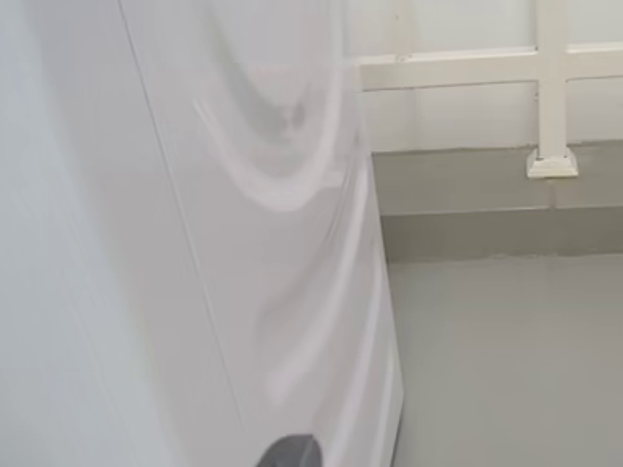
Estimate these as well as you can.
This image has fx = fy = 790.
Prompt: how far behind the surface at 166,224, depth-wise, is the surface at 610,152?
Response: 921mm

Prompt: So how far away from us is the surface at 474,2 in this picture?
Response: 1181mm

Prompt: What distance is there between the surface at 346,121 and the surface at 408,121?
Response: 684mm

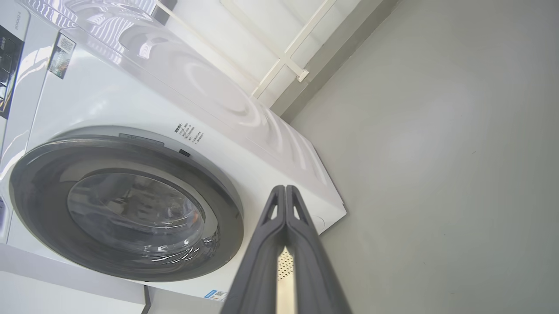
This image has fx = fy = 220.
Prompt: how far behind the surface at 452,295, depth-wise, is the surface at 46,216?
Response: 85mm

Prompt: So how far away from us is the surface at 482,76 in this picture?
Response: 510mm

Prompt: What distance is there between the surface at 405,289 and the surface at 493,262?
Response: 161mm

